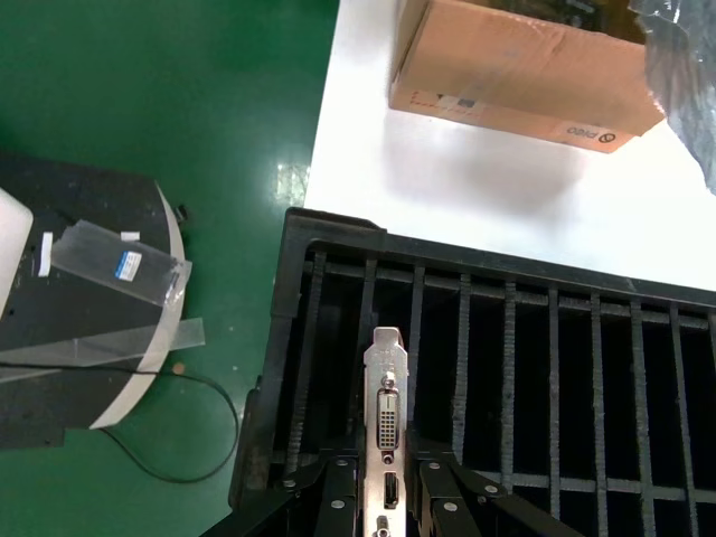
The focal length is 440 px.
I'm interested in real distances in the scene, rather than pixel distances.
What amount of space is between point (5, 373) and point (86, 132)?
2.228ft

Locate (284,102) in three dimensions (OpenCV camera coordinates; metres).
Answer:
(-0.224, -0.501, 1.295)

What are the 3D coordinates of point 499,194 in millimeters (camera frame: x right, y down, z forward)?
(171, -95, 537)

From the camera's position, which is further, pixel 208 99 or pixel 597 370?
pixel 208 99

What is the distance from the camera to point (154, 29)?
1.27 m

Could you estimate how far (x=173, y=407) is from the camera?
3.381ft

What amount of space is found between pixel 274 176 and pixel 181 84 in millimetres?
381

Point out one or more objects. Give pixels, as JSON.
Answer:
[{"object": "thin dark graphics card", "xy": [388, 417]}]

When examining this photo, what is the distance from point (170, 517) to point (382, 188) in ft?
3.04

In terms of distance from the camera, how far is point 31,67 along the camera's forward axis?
117.8cm

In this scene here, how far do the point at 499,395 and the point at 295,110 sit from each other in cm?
114.9

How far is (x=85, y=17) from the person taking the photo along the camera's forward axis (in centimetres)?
124.3

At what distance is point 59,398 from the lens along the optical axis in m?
0.79

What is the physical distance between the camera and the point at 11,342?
0.79m

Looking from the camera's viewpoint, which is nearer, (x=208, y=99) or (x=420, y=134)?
(x=420, y=134)

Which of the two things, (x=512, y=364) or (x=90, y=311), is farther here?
(x=90, y=311)

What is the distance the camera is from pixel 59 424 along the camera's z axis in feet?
2.59

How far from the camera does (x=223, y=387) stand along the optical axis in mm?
1064
